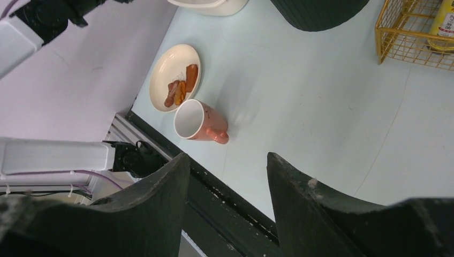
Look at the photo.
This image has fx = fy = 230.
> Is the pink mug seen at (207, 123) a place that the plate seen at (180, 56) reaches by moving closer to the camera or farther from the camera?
closer
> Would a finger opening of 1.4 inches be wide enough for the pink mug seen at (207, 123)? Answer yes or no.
no
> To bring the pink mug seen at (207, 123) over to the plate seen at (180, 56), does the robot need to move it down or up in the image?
up
